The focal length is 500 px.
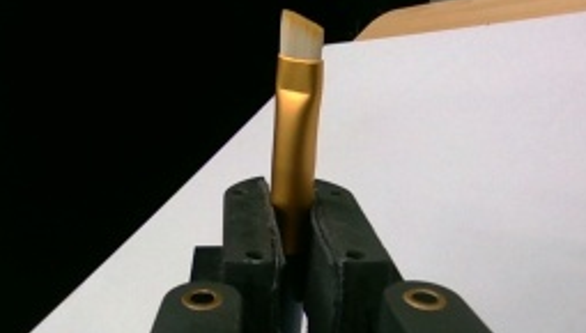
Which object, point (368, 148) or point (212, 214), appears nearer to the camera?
point (368, 148)

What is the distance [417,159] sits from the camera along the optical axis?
0.343m

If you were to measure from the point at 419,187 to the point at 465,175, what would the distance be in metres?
0.028

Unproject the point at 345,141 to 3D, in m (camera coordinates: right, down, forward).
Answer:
(0.041, -0.020, 0.405)

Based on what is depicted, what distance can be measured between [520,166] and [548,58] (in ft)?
0.346

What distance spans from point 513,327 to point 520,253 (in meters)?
0.041

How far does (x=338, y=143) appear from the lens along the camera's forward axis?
40.9 cm

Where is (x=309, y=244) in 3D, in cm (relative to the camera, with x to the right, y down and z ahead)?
(0.3, 1.5, 9.7)

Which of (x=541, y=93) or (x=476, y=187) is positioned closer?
(x=476, y=187)

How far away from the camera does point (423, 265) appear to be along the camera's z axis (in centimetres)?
27.0

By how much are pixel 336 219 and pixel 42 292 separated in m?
1.100

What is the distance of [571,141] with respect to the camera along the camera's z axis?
289 mm

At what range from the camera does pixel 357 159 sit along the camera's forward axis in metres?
0.378

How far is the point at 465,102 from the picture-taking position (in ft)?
1.199

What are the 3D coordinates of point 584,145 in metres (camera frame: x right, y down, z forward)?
(0.153, -0.010, 0.281)

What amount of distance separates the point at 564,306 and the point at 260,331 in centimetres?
18.5

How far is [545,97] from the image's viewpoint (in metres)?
0.327

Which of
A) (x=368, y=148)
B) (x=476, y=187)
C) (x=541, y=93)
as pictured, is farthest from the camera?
(x=368, y=148)

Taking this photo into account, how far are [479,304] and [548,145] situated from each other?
0.360 feet

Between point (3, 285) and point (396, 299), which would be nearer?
point (396, 299)

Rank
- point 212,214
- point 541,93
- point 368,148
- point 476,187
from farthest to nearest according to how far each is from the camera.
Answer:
point 212,214, point 368,148, point 541,93, point 476,187

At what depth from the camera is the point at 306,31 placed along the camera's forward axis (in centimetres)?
9.0

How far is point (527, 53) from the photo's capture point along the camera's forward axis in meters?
0.372
